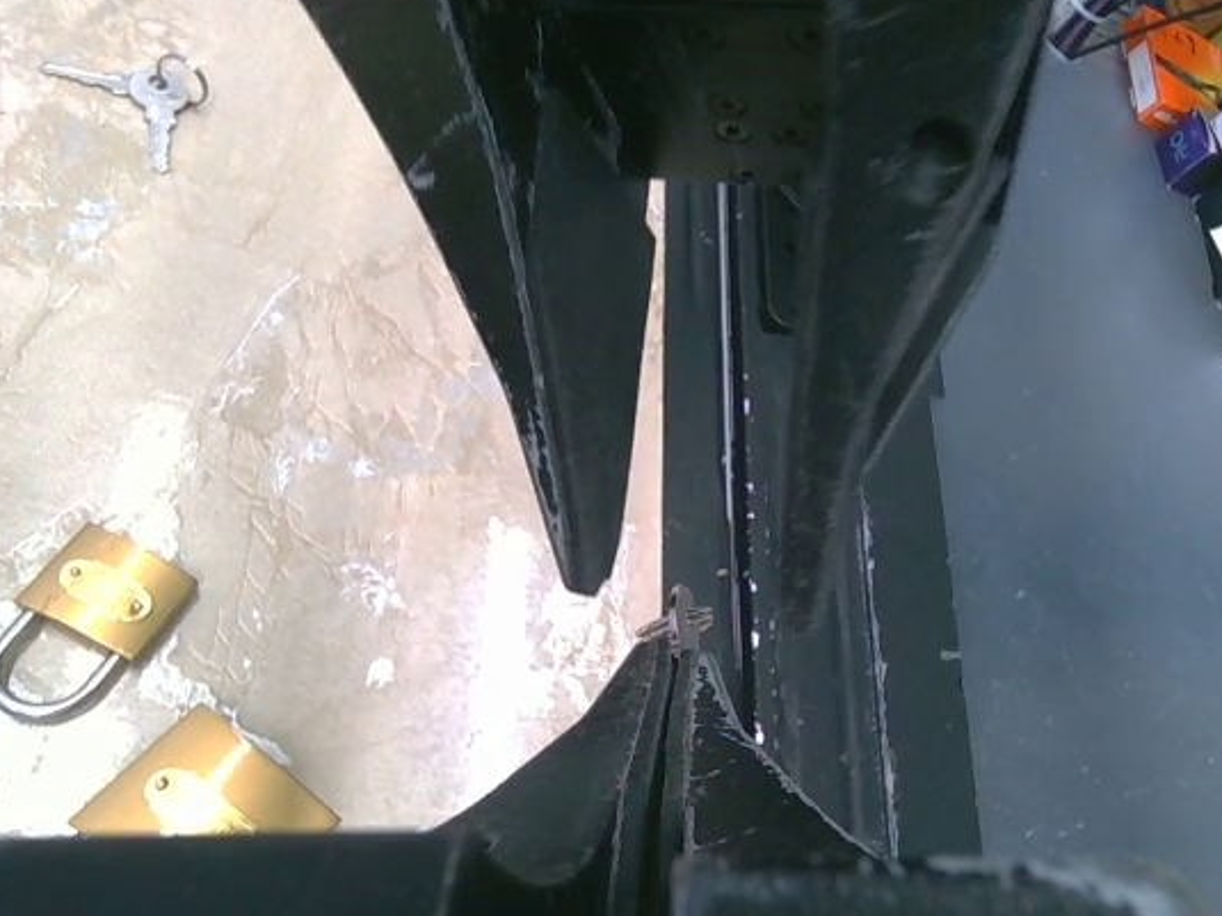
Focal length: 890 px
Q1. Let's figure out how wide the padlock located at (110, 592) is.
A. 6.2 centimeters B. 3.6 centimeters C. 2.1 centimeters
A1. B.

Q2. How far is the padlock located at (110, 592) from me, looking through this camera?
A. 12.7 centimeters B. 26.9 centimeters C. 2.8 centimeters D. 6.0 centimeters
A2. B.

